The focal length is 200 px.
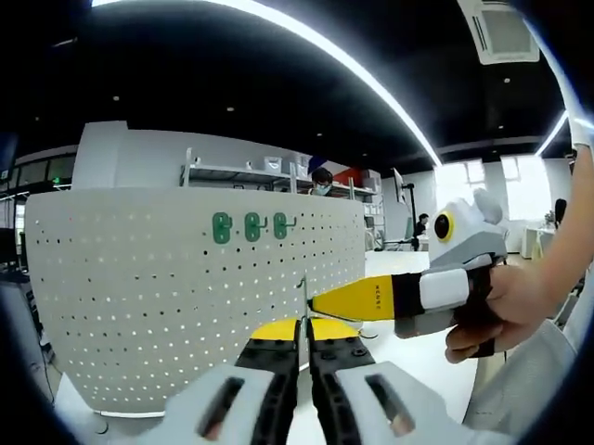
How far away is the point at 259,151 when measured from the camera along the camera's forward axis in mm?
3158

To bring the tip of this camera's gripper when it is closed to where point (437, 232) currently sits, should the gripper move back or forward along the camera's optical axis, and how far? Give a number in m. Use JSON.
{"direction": "forward", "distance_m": 0.027}

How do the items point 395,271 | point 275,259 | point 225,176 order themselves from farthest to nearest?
point 225,176
point 395,271
point 275,259

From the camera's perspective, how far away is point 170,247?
213 mm

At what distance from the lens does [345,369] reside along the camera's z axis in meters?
0.055

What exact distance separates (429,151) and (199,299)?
15.943ft

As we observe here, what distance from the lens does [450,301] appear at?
8.1 centimetres

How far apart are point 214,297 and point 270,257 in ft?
0.364

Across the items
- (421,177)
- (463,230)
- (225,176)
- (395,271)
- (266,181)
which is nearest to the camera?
(463,230)

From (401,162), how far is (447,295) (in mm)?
5592

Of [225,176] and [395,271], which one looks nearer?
[395,271]

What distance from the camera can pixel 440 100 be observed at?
2085 millimetres

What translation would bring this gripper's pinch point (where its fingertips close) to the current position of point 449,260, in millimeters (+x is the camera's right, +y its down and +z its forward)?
(133, -21, 9)

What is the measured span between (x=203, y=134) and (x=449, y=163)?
625.4cm

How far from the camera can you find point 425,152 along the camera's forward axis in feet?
13.254

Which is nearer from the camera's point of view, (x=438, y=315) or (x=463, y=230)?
(x=438, y=315)

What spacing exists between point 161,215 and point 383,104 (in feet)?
10.736

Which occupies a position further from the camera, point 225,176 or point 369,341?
point 225,176

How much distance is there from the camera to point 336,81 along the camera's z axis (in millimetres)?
1957

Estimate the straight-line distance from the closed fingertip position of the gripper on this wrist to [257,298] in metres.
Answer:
0.195

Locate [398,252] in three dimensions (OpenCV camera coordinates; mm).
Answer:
(987, 259, 1787)

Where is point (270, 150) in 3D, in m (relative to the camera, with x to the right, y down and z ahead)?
(-0.534, -1.367, 3.315)

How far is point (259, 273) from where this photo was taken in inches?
11.83

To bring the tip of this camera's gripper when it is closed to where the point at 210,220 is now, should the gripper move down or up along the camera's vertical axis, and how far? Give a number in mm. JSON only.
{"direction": "up", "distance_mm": 60}

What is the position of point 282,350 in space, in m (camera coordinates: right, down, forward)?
(-0.007, 0.052, 0.070)

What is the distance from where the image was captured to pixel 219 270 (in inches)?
10.15

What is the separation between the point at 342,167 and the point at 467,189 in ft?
12.482
